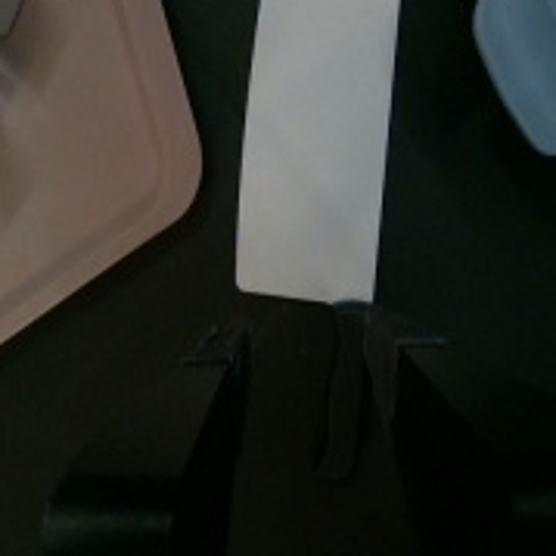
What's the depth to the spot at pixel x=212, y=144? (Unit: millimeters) Roughly 195 millimeters
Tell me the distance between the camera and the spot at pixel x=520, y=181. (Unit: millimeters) Roughly 186 millimeters
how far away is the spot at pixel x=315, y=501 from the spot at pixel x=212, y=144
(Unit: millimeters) Roughly 121 millimeters
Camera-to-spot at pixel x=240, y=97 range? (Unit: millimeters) Roughly 192 millimeters
